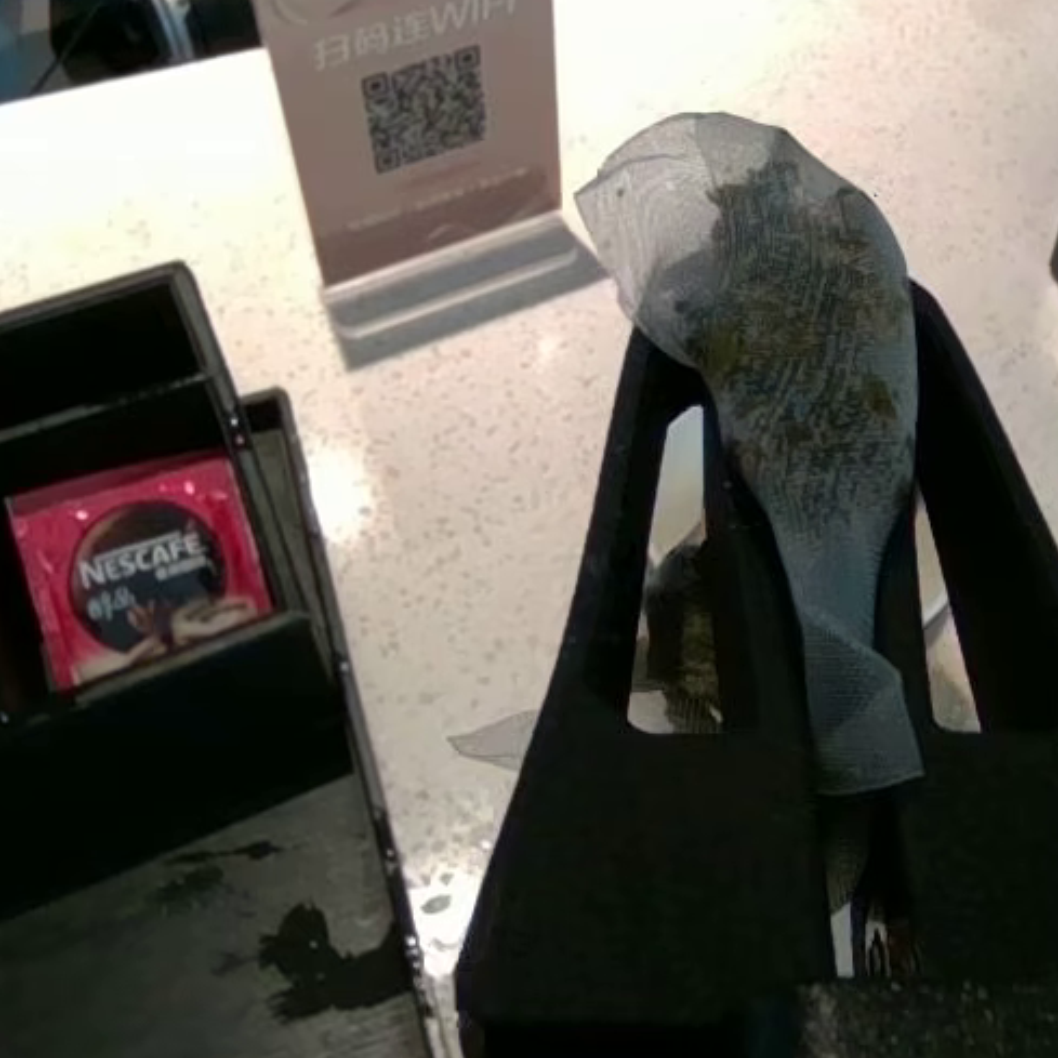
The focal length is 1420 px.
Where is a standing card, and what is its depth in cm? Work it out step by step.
Location: (418, 94)
Edges: (285, 113), (551, 47)
Size in the image = sqrt((551 - 285)^2 + (113 - 47)^2) = 274 px
Real size: about 9.7 cm
Depth = focal length * real size / size in the image = 1420 * 9.7 / 274 = 50.3 cm
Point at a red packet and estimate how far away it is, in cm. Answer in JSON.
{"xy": [137, 591], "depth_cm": 41.4}
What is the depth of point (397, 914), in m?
0.397
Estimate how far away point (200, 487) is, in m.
0.422
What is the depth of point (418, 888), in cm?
40.7
